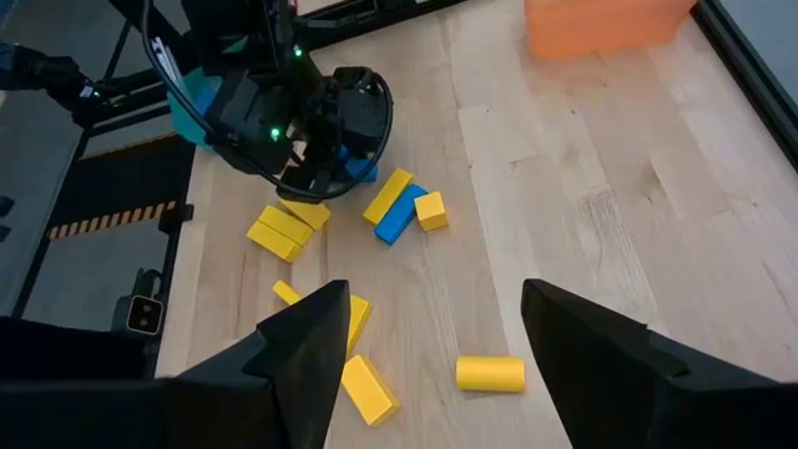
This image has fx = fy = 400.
### Listing them right to left as the camera sees them, which should I name first, the short yellow block seen at (267,237) or the blue block seen at (397,218)? Return JSON.
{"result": "the blue block"}

### A tight bounding box around the blue block seen at (397,218) must grow to also include the short yellow block seen at (267,237). Which side edge has to be pushed outward, the right or left one? Return JSON.
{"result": "left"}

